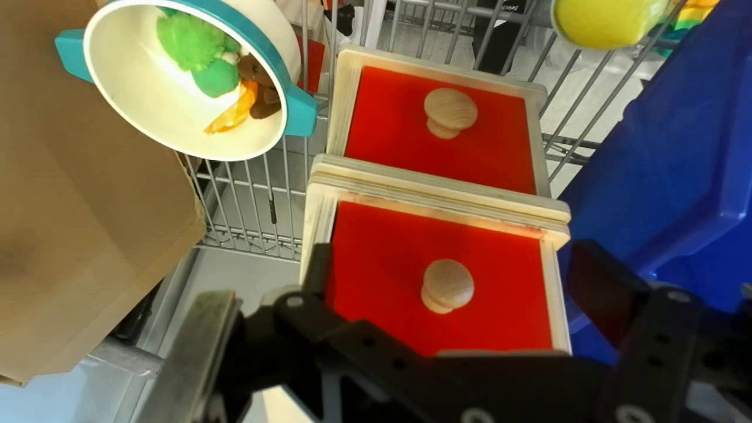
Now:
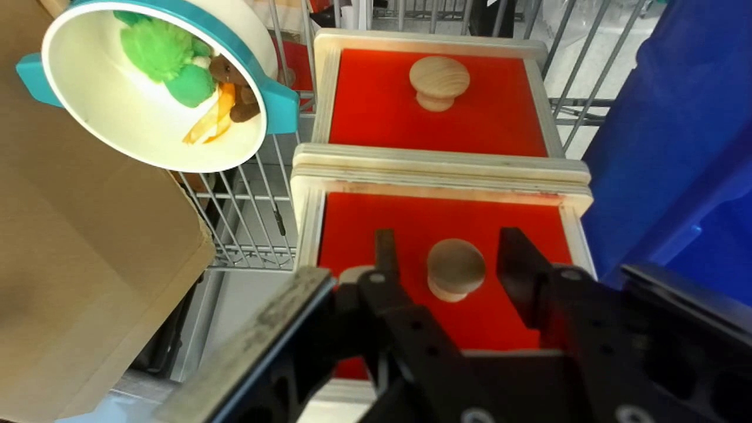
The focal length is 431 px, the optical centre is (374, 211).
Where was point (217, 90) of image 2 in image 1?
[240, 86]
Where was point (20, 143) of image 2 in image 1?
[43, 109]
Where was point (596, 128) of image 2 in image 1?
[579, 167]
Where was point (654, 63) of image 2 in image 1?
[637, 120]
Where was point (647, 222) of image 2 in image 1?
hidden
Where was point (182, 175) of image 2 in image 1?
[187, 156]
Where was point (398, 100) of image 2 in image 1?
[410, 123]
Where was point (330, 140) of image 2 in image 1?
[345, 153]
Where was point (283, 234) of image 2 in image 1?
[274, 222]
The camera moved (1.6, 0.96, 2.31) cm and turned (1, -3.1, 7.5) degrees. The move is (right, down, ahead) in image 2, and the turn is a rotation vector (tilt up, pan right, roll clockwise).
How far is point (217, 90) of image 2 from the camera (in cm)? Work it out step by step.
Match in image 1: (240, 86)
Lens distortion: small
Without the rotation = (240, 86) rotated by (-1, 3.1, -7.5) degrees = (251, 113)
Parallax in x = 251 − 217 = 34 px
Pixels from centre = 251 − 374 = -123 px
Depth = (focal length × move right − pixels from centre × move ahead) / parallax = (431 × 1.6 − (-123) × 2.31) / 34 = (689.6 − (-284.13)) / 34 = 973.73 / 34 = 28.6 cm
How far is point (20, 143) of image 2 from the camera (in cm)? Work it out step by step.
Match in image 1: (43, 109)
Lens distortion: small
Without the rotation = (43, 109) rotated by (-1, 3.1, -7.5) degrees = (70, 161)
Parallax in x = 70 − 20 = 50 px
Pixels from centre = 70 − 374 = -304 px
Depth = (focal length × move right − pixels from centre × move ahead) / parallax = (431 × 1.6 − (-304) × 2.31) / 50 = (689.6 − (-702.24)) / 50 = 1391.84 / 50 = 27.8 cm
